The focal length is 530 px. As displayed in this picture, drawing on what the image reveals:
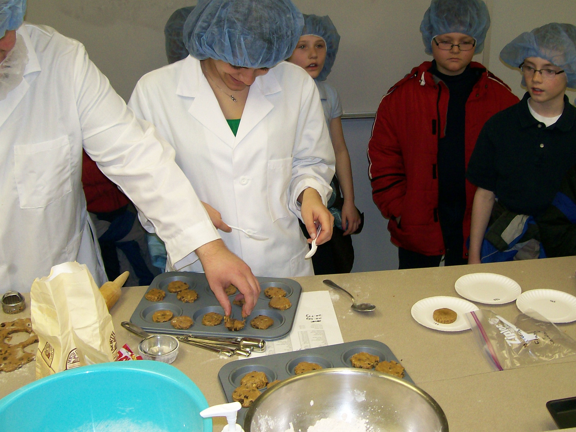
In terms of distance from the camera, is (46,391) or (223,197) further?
(223,197)

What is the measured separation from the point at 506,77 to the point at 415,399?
2887 millimetres

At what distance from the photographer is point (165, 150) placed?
164cm

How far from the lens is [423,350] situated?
4.39ft

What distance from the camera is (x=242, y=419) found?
1128mm

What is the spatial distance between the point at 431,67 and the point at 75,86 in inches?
67.7

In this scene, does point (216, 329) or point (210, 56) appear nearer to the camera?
point (216, 329)

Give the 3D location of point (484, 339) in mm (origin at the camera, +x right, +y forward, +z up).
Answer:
(496, 1346, -311)

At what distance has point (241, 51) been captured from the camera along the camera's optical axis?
1.62m

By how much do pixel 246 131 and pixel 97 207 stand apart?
110 cm

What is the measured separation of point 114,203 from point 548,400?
205 centimetres

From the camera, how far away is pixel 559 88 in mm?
2161

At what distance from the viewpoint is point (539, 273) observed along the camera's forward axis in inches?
66.0

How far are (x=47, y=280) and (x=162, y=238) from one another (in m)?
0.56

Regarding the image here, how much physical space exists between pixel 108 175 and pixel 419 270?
1037 millimetres

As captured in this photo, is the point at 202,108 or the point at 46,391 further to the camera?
the point at 202,108

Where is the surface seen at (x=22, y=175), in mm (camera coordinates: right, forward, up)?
(-800, 1649, 123)

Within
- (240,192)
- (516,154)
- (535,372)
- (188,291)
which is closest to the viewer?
(535,372)

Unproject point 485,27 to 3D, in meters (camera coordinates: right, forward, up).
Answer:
(0.99, 2.59, 0.95)

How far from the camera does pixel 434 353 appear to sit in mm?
1325

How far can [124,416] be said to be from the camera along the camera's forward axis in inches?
35.5

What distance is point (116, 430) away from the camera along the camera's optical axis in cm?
89

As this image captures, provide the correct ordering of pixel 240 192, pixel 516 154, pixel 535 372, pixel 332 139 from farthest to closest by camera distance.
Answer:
pixel 332 139, pixel 516 154, pixel 240 192, pixel 535 372
